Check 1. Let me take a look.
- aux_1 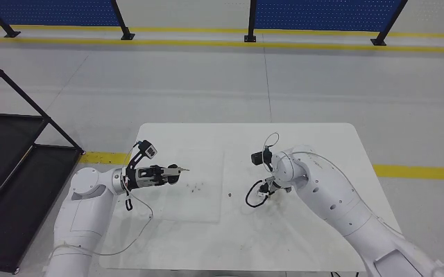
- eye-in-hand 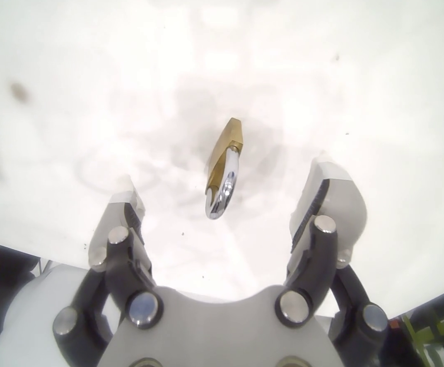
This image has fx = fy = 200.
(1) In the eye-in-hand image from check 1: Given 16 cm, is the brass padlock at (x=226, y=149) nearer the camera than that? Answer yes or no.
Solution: yes
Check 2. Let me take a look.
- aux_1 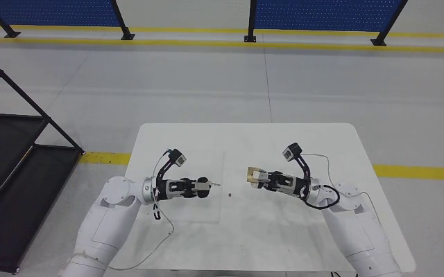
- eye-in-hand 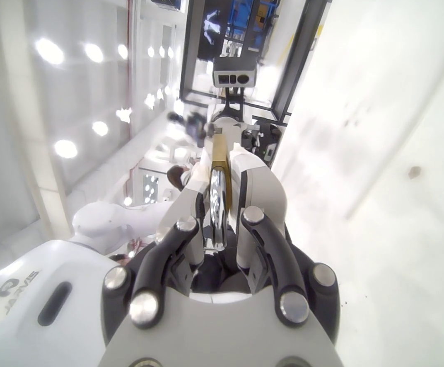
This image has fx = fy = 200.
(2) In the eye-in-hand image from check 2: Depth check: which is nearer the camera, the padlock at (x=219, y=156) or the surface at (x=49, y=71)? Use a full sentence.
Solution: Out of the padlock at (x=219, y=156) and the surface at (x=49, y=71), closest to the camera is the padlock at (x=219, y=156).
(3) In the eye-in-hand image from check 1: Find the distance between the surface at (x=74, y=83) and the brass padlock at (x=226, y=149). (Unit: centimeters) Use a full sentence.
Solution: The distance of the surface at (x=74, y=83) from the brass padlock at (x=226, y=149) is about 10.7 cm.
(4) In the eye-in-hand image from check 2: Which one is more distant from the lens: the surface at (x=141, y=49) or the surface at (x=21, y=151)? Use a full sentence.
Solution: Of the surface at (x=141, y=49) and the surface at (x=21, y=151), the more distant from the viewpoint is the surface at (x=141, y=49).
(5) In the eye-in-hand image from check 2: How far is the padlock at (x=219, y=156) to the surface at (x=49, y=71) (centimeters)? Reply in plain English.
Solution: Straight-line distance, the padlock at (x=219, y=156) to the surface at (x=49, y=71): 488.4 cm.
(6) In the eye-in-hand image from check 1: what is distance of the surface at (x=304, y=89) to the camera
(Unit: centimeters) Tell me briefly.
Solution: The surface at (x=304, y=89) is at a depth of 11.7 cm.
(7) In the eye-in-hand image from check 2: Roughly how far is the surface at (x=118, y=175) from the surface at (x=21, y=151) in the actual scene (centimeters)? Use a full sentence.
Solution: Taking depth into account, the surface at (x=118, y=175) and the surface at (x=21, y=151) are 192.5 cm apart.
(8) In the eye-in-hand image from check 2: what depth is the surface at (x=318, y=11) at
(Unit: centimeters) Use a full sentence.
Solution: From the lens, the surface at (x=318, y=11) is about 101.8 cm away.
